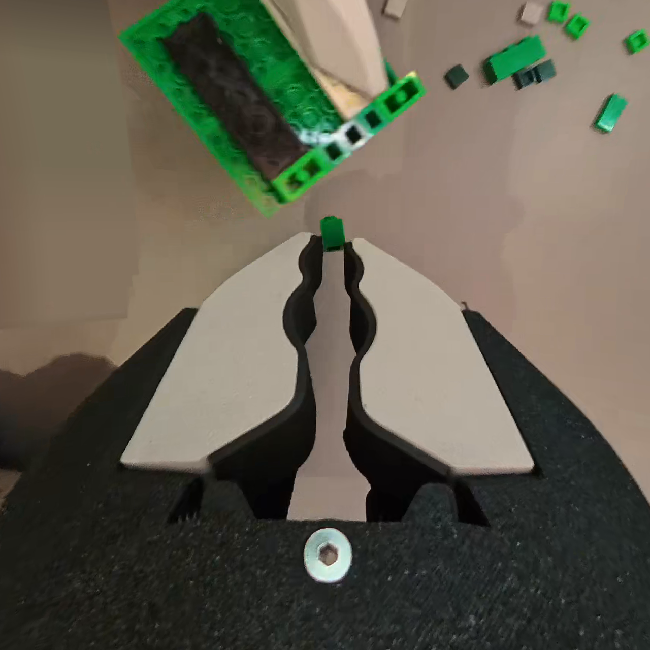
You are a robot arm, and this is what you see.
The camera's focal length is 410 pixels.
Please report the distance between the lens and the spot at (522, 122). Looking through the camera, the spot at (522, 122) is about 182 millimetres away.
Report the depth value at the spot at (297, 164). The picture puts the spot at (297, 164) at a depth of 117 millimetres.
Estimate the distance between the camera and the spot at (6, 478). The spot at (6, 478) has a depth from the camera of 218 millimetres.
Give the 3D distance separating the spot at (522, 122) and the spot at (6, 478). The distance separating the spot at (522, 122) and the spot at (6, 478) is roughly 307 millimetres.
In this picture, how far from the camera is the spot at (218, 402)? The camera sees the spot at (218, 402) at a depth of 75 millimetres.
